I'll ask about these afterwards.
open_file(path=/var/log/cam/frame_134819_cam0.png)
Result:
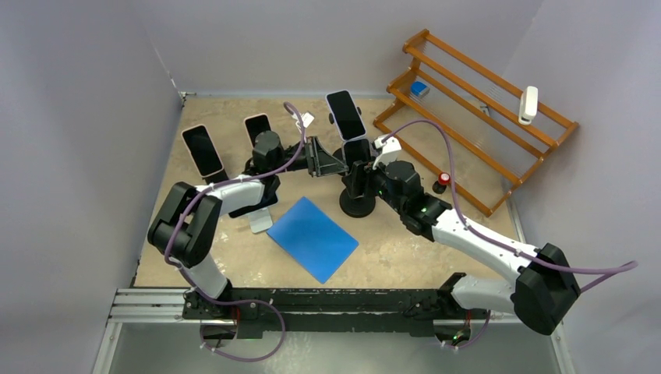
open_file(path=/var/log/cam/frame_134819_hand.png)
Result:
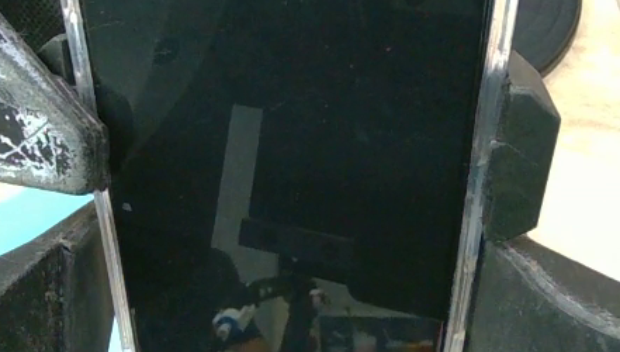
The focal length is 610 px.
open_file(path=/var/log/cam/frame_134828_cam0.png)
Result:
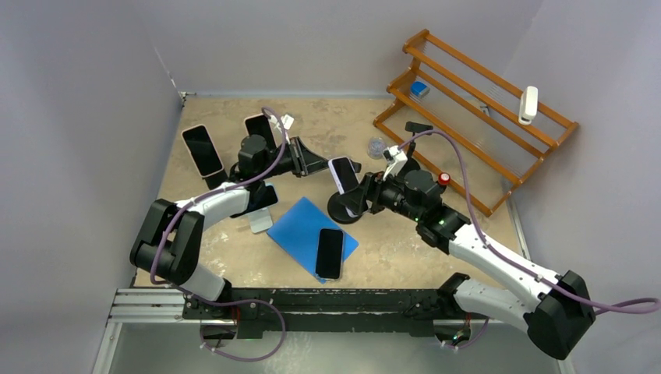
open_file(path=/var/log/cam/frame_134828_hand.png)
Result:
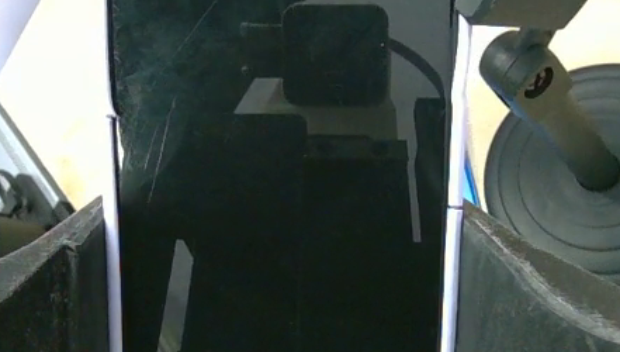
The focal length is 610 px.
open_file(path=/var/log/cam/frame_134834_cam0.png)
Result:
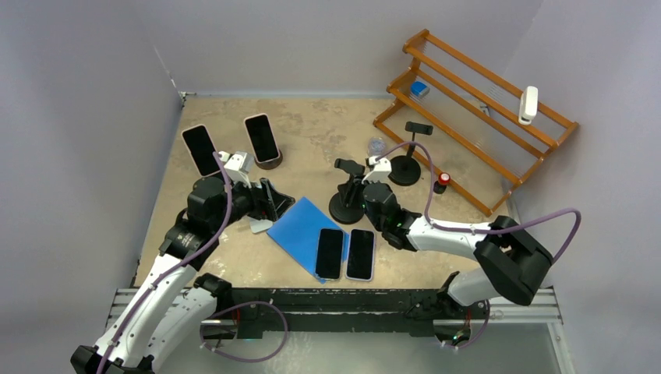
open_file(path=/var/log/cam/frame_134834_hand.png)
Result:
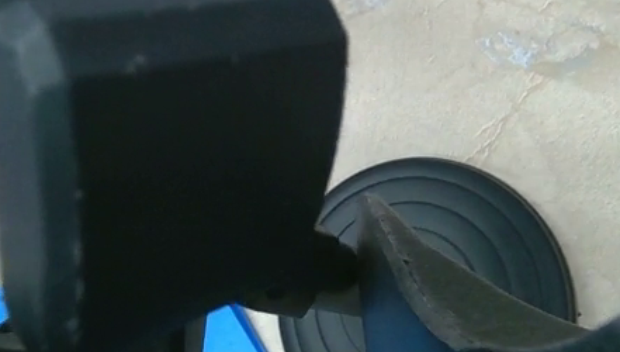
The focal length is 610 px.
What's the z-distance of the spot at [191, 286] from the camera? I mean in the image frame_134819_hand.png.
0.124 m
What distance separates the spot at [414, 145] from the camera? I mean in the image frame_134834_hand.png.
0.260 m
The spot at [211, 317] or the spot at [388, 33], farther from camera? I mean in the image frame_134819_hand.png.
The spot at [211, 317]
